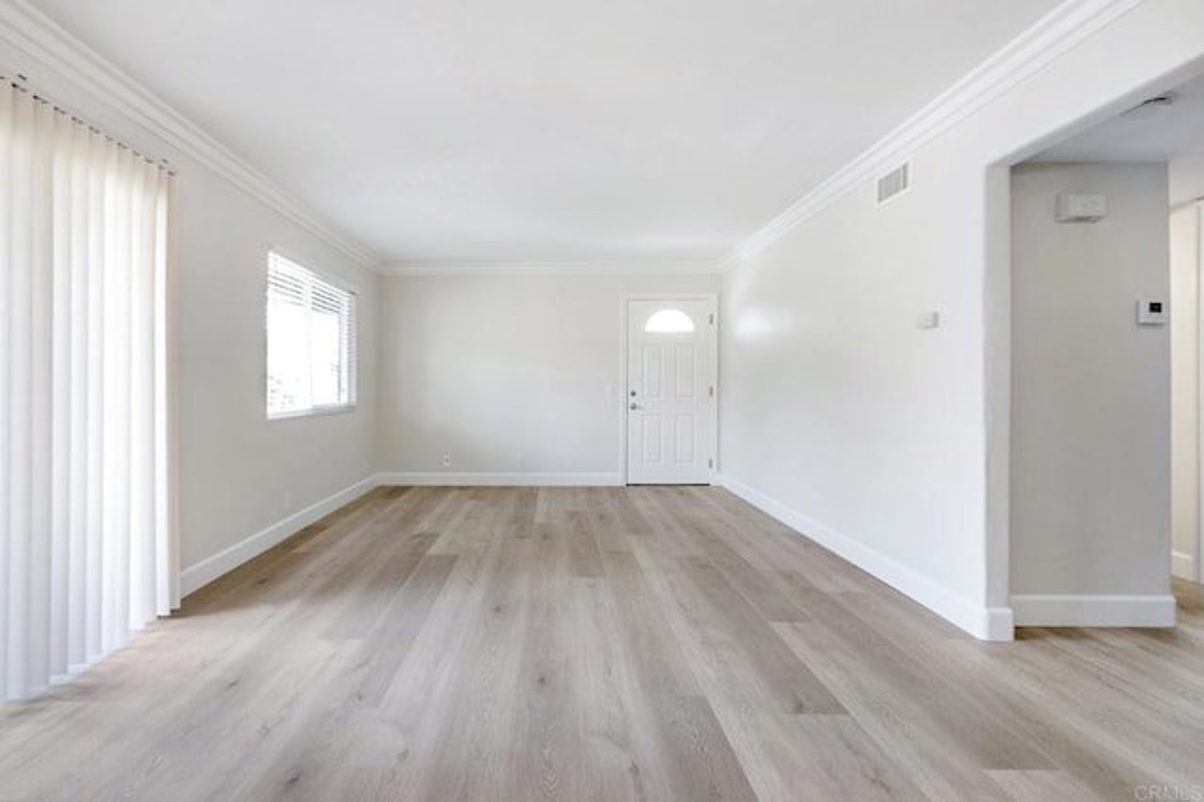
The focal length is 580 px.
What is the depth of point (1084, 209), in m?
2.90
